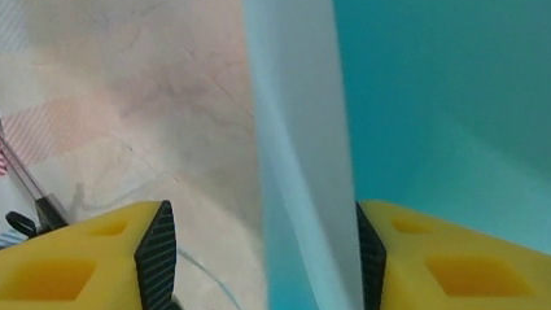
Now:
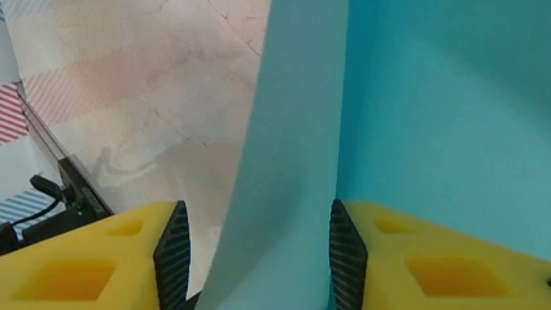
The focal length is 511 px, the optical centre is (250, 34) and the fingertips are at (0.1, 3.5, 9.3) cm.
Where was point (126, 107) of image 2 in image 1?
[101, 143]
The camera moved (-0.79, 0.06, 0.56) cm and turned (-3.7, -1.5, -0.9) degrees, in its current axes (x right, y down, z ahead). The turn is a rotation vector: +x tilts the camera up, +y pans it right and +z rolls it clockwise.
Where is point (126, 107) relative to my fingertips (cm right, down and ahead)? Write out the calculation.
Match in image 1: (101, 143)
Lens distortion: small
With the camera's turn undone = (101, 143) rotated by (3.7, 1.5, 0.9) degrees = (116, 106)
Parallax in x = 116 - 126 = -10 px
Pixels from centre = 116 - 250 = -134 px
Depth = (focal length · move right - pixels from centre · move ahead) / parallax = (511 · (-0.79) - (-134) · 0.56) / (-10) = (-403.69 - (-75.04)) / (-10) = -328.65 / (-10) = 32.9 cm
Right of the camera = (x - centre x) · depth / focal length = (126 - 250) · 32.9 / 511 = -8.0 cm
Down from the camera = (y - centre y) · depth / focal length = (107 - 34) · 32.9 / 511 = 4.7 cm
Offset = (right, down, depth) - fingertips = (-8.0, 4.7, 32.9) - (0.1, 3.5, 9.3) = (-8.1, 1.2, 23.6) cm
Between the fingers? no
